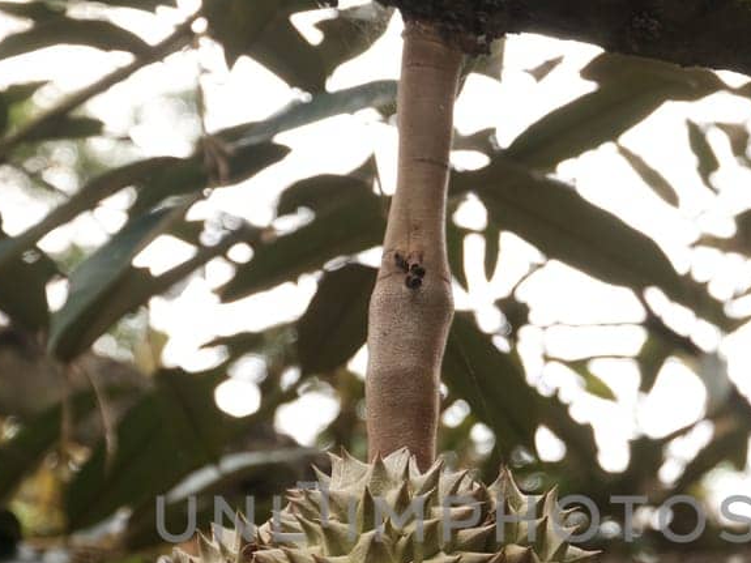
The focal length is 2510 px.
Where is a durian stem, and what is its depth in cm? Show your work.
Pixel: (415, 260)
Opposite edges: (395, 452), (432, 30)
Size in the image = √((432 - 395)² + (452 - 30)²) = 424 px
True size ≈ 12.1 cm
Depth = focal length · true size / size in the image = 2510 · 12.1 / 424 = 71.6 cm
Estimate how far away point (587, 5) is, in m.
0.73
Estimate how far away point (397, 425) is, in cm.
71.6
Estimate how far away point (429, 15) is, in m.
0.73
